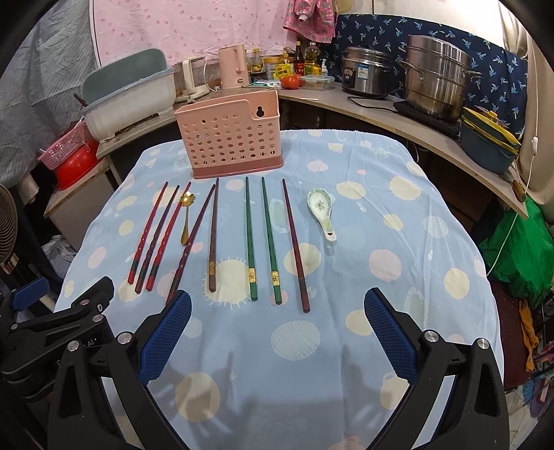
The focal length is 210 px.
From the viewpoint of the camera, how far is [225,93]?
2.651 ft

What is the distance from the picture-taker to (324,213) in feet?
1.02

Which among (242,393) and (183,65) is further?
(183,65)

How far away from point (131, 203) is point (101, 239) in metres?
0.10

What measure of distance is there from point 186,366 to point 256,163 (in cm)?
35.3

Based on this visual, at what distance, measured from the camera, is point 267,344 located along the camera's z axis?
0.630ft

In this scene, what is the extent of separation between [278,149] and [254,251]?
217 mm

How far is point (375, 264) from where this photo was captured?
0.25m

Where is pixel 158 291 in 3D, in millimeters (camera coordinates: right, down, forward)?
(-153, 74, 236)

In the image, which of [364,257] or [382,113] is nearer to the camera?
[364,257]

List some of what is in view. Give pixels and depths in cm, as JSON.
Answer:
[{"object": "blue dotted cloth", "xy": [381, 242], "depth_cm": 26.7}, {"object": "curved counter", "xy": [396, 117], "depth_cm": 61.9}, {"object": "kettle", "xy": [233, 65], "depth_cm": 79.5}, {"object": "pink perforated utensil holder", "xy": [230, 137], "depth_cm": 35.2}, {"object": "white ceramic spoon", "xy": [322, 210], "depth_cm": 31.5}, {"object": "gold spoon", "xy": [186, 218], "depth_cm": 32.7}]

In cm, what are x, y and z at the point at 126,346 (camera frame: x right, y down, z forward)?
(-5.7, 4.2, 5.7)

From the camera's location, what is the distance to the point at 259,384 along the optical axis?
0.537ft

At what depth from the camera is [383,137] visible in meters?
0.46

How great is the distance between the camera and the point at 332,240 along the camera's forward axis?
0.889ft

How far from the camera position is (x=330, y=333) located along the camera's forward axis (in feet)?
0.64

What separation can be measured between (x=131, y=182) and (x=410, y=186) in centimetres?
61.1

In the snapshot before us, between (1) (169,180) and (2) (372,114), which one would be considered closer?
(1) (169,180)
